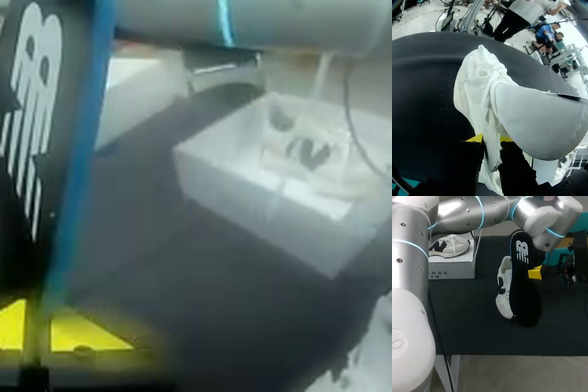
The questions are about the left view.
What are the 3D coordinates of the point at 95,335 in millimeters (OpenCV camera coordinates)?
(-22, 33, 95)

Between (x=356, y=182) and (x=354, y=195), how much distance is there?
0.074 feet

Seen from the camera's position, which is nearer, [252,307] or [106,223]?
[252,307]

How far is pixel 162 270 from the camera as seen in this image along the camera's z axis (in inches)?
27.05

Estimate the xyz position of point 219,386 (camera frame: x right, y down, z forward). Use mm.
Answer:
(43, 229, 492)

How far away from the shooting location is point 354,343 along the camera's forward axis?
0.497 metres

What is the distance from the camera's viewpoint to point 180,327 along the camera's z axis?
58.3 centimetres

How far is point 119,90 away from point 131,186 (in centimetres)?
34.6

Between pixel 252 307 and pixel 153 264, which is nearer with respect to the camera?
pixel 252 307

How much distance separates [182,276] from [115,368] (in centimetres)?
59.0

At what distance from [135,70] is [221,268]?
718 mm

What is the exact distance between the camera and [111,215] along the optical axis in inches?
33.26

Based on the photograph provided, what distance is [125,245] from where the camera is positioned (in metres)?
0.756

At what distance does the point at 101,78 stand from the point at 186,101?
1.186 m

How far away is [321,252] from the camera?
23.28 inches

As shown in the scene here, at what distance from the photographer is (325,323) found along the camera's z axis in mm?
537

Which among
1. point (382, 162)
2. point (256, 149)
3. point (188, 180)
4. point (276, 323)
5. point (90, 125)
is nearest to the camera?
point (90, 125)

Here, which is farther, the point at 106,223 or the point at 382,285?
the point at 106,223

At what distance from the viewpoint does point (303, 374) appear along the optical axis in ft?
1.580

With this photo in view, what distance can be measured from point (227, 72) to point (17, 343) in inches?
72.46

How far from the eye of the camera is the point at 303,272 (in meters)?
0.619

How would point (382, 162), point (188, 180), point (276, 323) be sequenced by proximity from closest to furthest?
point (276, 323) < point (382, 162) < point (188, 180)

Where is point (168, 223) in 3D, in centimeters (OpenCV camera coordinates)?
(-5.0, 5.0, 79.0)
